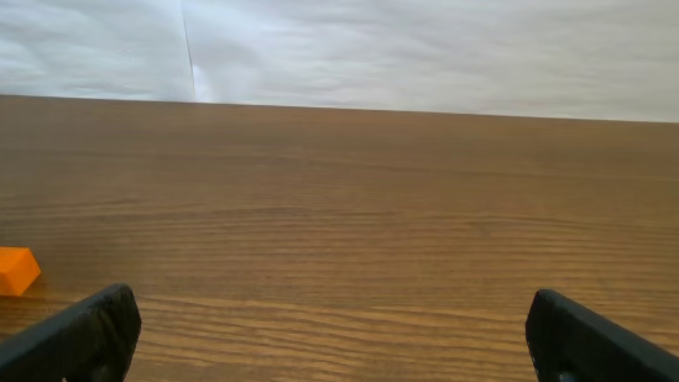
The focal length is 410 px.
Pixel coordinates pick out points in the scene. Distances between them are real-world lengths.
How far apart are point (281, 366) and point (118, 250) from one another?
0.620 feet

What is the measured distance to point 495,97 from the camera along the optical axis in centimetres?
61.2

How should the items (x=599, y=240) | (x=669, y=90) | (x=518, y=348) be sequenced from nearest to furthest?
(x=518, y=348)
(x=599, y=240)
(x=669, y=90)

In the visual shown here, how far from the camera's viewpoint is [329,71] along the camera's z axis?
1.954 feet

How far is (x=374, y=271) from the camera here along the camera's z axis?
34.5 cm

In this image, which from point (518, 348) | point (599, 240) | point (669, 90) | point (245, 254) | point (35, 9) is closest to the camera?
point (518, 348)

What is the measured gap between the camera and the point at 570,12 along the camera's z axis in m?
0.540

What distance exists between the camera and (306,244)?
0.370m

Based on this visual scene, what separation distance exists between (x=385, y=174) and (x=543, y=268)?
0.191 meters

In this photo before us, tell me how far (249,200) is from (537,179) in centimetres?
33.1

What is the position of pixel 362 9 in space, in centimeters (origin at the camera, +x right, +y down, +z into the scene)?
(3.2, -24.6, 54.5)

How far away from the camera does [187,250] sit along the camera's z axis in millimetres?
355

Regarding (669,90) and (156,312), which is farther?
(669,90)

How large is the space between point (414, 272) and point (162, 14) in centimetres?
49.1

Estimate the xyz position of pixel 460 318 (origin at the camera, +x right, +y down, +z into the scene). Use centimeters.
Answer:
(9.1, 9.6, 30.8)

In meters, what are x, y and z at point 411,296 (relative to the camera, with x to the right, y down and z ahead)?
(0.057, 0.083, 0.323)

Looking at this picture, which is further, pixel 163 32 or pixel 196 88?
pixel 196 88

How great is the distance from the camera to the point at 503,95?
0.610 meters

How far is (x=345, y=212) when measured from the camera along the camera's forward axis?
41.1cm

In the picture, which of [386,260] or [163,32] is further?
[163,32]

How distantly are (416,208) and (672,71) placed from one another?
0.468 meters

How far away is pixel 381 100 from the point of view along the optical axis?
0.620 meters

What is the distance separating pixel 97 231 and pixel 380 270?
26.3cm
